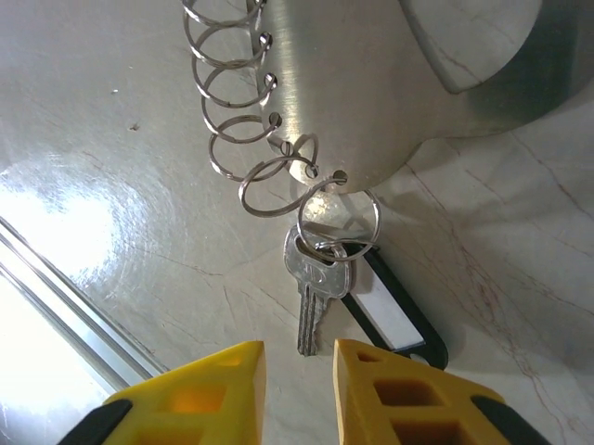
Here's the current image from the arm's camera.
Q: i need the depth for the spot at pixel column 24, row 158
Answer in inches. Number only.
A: 7.4
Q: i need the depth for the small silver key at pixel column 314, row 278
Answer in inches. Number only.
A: 4.8
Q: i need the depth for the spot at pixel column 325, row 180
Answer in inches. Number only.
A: 4.2
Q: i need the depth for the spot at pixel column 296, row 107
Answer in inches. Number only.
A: 4.0
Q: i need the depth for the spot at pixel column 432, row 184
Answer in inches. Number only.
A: 3.6
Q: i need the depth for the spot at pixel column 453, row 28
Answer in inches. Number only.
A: 3.0
